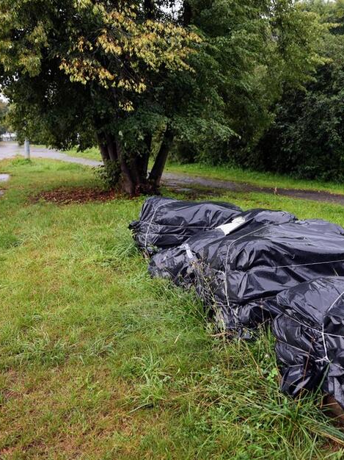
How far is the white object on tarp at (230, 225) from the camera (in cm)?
417.6
